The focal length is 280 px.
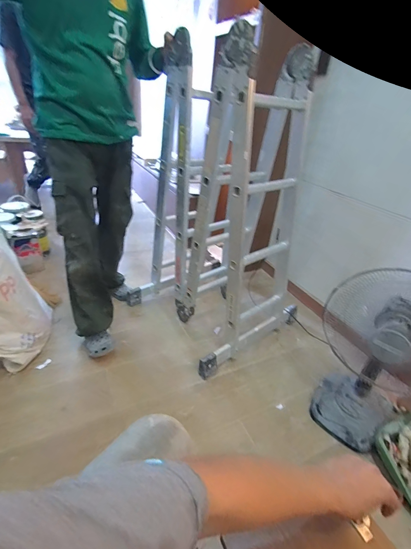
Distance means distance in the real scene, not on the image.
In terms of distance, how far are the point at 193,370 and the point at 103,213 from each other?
31.03 inches

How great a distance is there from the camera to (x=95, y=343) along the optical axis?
1.19 m

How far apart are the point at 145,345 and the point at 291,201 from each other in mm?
914

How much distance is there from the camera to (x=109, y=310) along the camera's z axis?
1.31 m

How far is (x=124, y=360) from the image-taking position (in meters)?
1.22

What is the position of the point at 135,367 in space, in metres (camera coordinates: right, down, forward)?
(-0.295, 0.391, 1.191)

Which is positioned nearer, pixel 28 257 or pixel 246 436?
pixel 246 436

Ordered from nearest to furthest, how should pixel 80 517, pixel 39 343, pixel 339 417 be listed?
1. pixel 80 517
2. pixel 339 417
3. pixel 39 343

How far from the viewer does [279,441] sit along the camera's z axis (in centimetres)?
97.1

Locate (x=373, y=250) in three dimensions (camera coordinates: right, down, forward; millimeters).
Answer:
(806, -114, 1363)

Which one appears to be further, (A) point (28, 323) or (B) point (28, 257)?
(B) point (28, 257)

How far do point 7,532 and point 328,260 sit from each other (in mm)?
1653

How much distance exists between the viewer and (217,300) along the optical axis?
1.60m

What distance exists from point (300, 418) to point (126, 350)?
76.2 cm

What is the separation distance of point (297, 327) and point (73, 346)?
1100mm

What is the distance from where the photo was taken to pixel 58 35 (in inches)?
36.75

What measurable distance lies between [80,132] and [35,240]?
94.4cm

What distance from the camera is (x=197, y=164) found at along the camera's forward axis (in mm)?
1130

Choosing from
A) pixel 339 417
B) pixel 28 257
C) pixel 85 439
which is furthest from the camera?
pixel 28 257

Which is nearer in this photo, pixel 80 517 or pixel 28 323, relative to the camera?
pixel 80 517

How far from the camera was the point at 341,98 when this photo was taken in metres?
1.34

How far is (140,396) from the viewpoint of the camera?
1071 mm

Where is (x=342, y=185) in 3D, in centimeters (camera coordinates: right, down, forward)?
(69.6, -45.3, 144.8)
